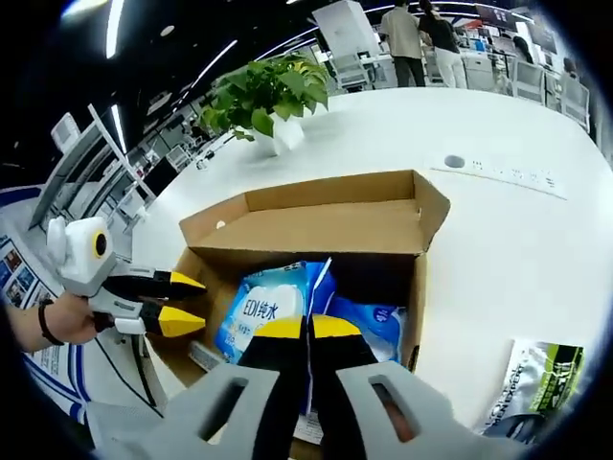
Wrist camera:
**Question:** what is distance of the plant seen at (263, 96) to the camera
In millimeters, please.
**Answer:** Looks like 402mm.

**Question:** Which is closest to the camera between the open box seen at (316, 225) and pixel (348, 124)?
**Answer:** the open box seen at (316, 225)

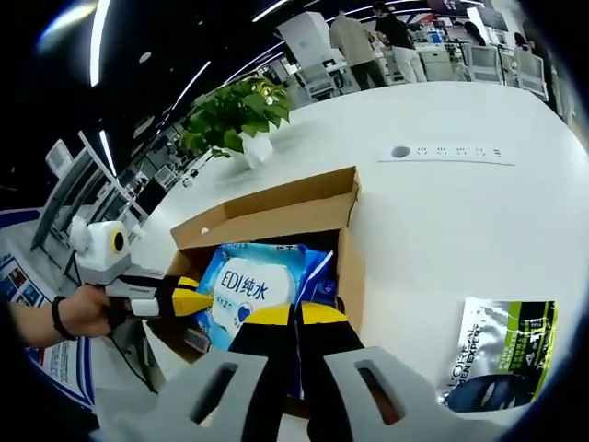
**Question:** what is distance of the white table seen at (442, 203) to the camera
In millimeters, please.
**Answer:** Looks like 215mm.

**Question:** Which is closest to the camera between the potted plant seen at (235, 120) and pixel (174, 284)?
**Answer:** pixel (174, 284)

